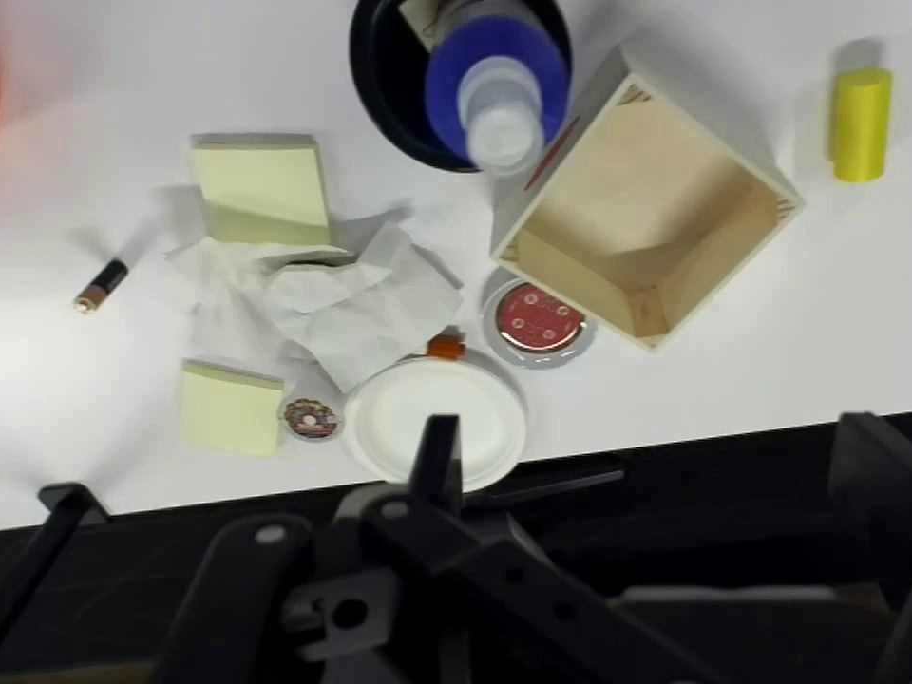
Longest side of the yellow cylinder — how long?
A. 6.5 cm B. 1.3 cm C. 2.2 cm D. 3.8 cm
A
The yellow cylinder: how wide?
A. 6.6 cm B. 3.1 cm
B
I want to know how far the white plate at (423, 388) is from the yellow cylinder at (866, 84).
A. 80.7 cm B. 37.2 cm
B
